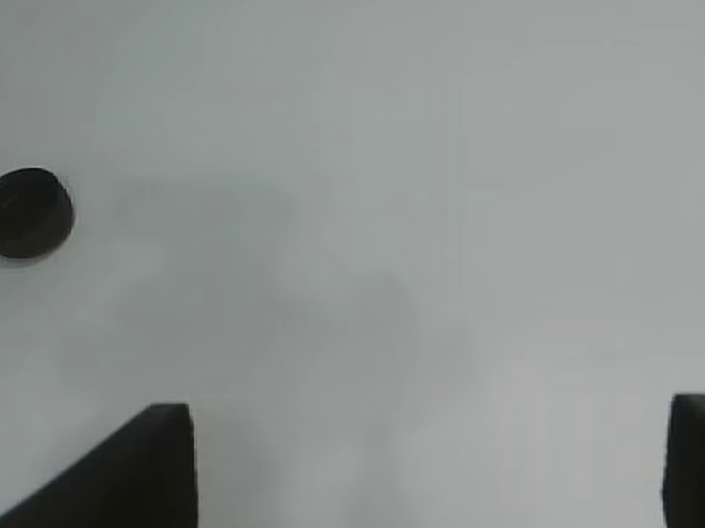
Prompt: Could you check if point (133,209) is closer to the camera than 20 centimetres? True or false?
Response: false

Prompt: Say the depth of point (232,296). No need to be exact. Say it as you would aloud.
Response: forty-one centimetres

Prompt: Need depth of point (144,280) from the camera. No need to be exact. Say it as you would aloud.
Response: forty-two centimetres

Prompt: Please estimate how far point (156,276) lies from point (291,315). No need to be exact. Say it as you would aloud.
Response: eight centimetres

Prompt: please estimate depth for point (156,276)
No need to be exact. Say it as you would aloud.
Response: forty-two centimetres

